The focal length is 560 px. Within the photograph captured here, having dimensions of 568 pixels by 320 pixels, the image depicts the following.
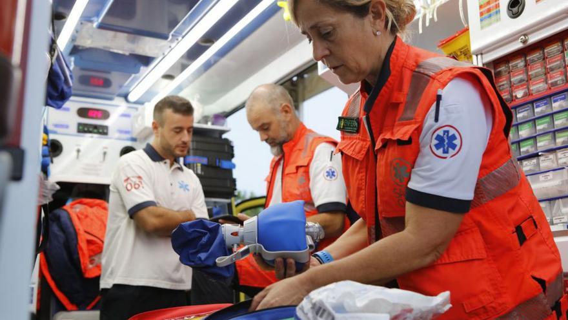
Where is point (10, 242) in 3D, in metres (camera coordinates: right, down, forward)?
(-0.26, 0.08, 0.54)

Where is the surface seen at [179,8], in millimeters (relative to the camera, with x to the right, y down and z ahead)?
(-816, -1176, 4367)

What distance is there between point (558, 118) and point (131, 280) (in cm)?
205

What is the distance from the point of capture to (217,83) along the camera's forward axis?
600cm

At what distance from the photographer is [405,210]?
124 centimetres

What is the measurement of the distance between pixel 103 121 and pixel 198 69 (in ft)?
3.73

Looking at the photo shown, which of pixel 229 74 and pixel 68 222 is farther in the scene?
pixel 229 74

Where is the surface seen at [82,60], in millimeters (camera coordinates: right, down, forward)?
(-1898, -938, 5297)

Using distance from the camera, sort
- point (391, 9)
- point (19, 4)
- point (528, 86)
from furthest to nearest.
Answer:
point (528, 86), point (391, 9), point (19, 4)

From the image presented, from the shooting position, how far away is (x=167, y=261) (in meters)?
2.86

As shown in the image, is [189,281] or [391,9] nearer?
[391,9]

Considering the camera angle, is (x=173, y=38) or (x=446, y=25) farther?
(x=173, y=38)

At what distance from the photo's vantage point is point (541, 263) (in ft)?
4.13

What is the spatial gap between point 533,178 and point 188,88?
4.58m

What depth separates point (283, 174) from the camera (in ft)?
9.75

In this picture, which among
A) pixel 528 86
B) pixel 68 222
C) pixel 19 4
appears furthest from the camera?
pixel 68 222

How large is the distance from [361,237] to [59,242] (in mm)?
2935

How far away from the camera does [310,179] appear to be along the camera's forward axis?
2783mm

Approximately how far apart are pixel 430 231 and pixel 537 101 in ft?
3.98

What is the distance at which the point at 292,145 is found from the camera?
3.03 m

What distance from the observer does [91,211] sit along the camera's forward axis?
13.8ft

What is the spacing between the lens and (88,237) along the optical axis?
13.0ft

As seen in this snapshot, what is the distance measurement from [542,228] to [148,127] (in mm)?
4486
